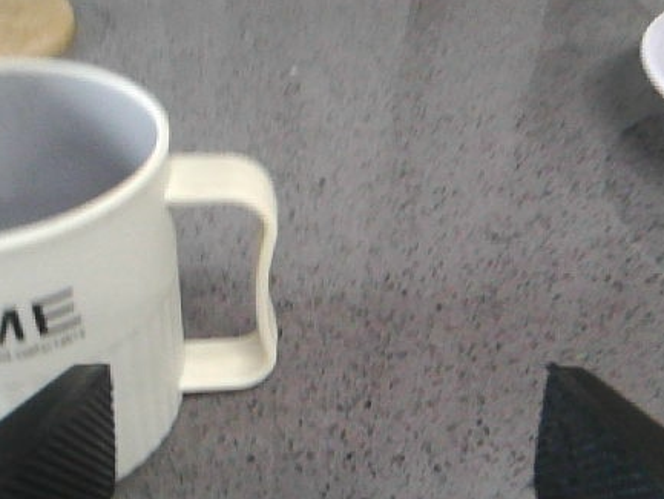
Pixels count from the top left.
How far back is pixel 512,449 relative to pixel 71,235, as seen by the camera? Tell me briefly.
77 millimetres.

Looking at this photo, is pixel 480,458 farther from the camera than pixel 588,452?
Yes.

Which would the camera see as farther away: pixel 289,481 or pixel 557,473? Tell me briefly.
Pixel 289,481 is further away.

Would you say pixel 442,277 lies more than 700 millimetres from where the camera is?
No.

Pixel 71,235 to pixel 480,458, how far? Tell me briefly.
The distance is about 139 millimetres.

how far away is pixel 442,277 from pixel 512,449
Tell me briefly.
About 77 millimetres apart.

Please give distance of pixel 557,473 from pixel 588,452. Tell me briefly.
Somewhere around 13 millimetres.

